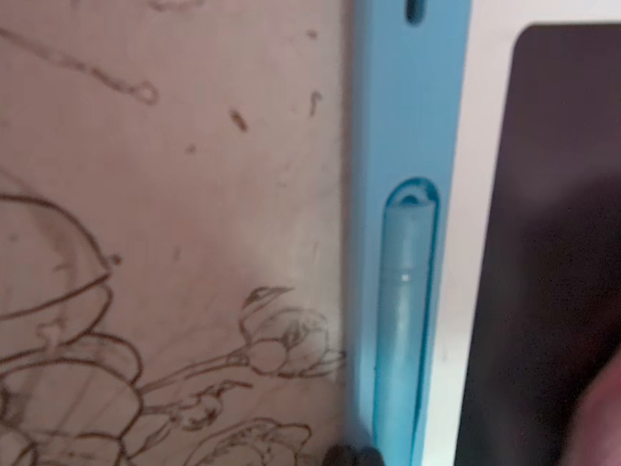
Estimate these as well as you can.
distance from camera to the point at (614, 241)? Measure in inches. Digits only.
3.5
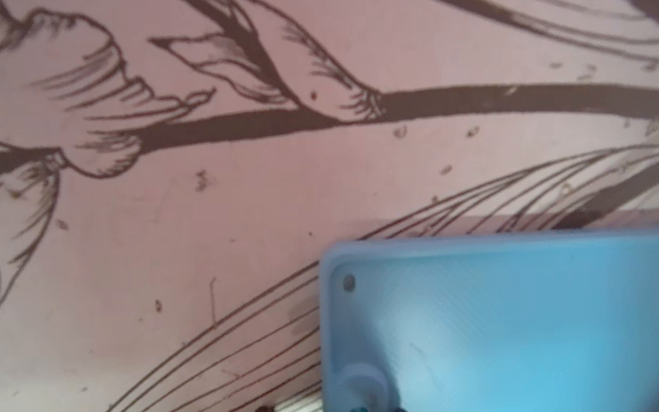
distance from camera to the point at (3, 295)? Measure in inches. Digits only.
3.0
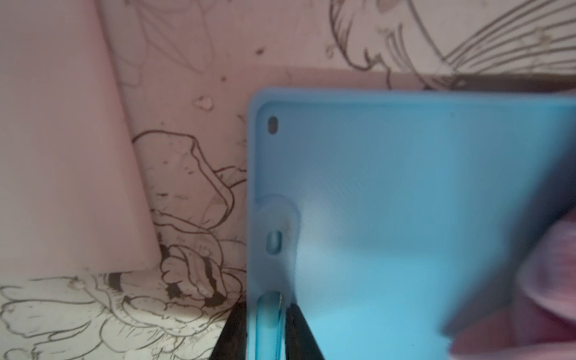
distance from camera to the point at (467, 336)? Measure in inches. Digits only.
4.3
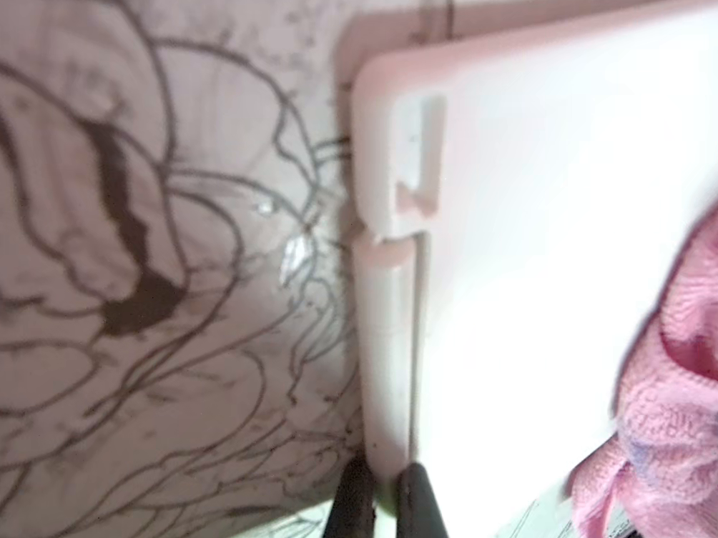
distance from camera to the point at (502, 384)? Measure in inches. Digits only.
4.0
